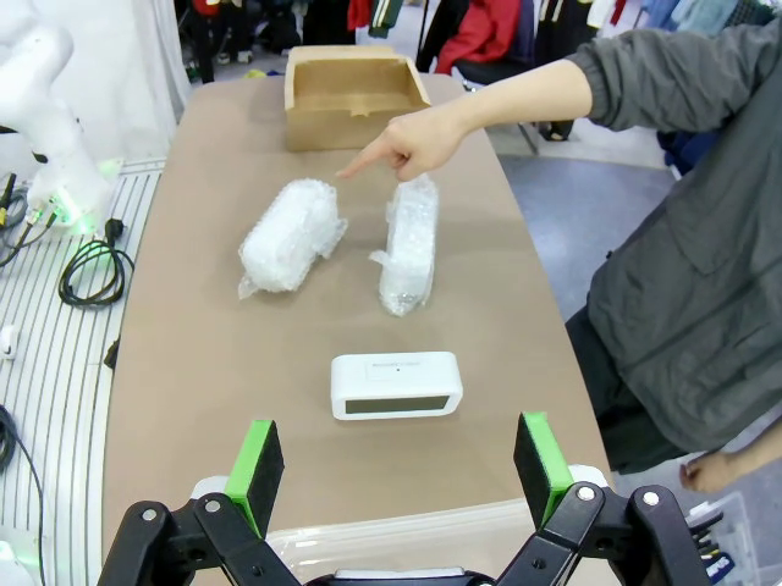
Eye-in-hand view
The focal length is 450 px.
Input: Guess the length of the bare white clock.
Output: 13.1 centimetres
Input: Is the open cardboard box nearer the camera than the bare white clock, or is it the reverse?
Output: the bare white clock
